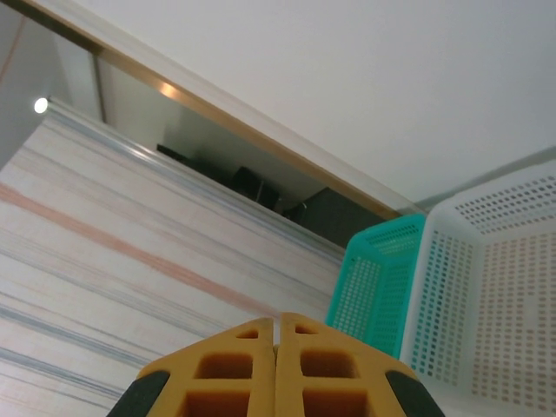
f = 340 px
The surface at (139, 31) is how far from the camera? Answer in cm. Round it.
roughly 66 cm

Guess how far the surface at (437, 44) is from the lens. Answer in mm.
roughly 462 mm

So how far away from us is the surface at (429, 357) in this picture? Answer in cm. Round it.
roughly 54 cm

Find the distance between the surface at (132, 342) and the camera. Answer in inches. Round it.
roughly 32 in

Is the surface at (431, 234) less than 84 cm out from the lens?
yes

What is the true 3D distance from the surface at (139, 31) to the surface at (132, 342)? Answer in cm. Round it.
roughly 68 cm

